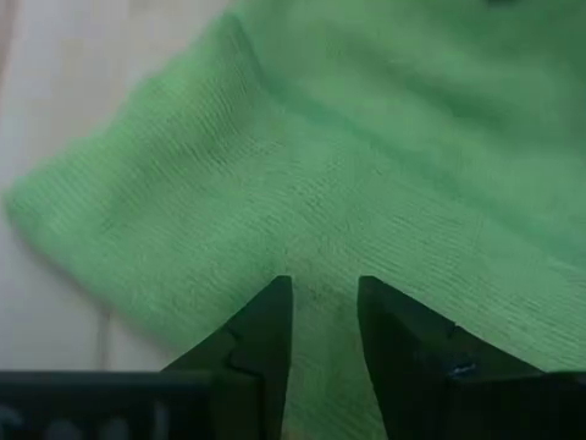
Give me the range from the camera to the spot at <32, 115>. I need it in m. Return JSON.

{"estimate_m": 0.138}

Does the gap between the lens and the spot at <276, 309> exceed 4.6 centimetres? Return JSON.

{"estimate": true}

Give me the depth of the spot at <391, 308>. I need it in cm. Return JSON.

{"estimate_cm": 8.3}

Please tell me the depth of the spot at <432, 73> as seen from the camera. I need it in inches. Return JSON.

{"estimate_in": 5.4}

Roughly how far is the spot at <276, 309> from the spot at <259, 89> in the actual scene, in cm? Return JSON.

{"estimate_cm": 8.1}

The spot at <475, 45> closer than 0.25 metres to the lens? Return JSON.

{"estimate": true}

